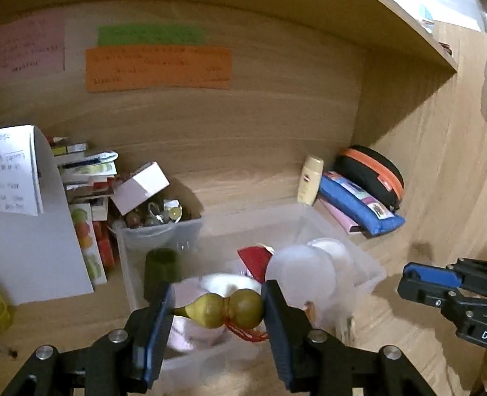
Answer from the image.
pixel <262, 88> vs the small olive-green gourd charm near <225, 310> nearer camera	small olive-green gourd charm near <225, 310>
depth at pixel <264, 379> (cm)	19.8
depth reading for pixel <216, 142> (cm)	40.2
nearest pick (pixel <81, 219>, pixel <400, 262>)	pixel <81, 219>
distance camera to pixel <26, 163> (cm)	13.0
